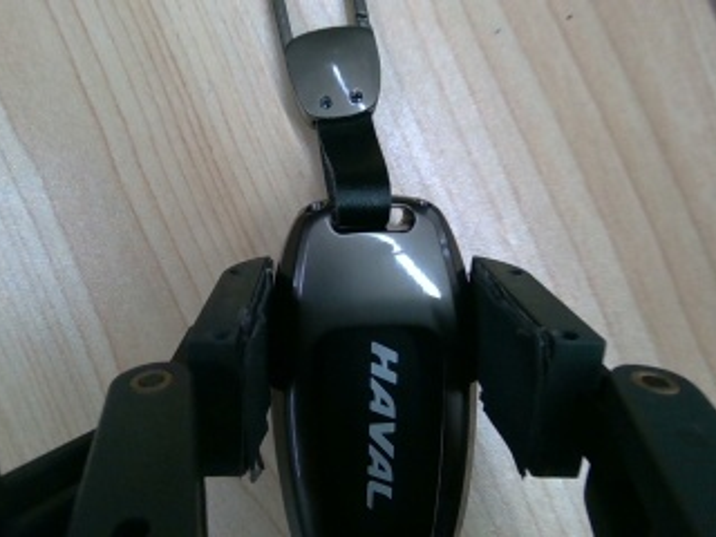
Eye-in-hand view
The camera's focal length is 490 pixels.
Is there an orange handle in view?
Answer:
no
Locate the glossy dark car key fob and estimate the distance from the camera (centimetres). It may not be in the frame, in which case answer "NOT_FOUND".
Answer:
[372, 336], 8.2 cm
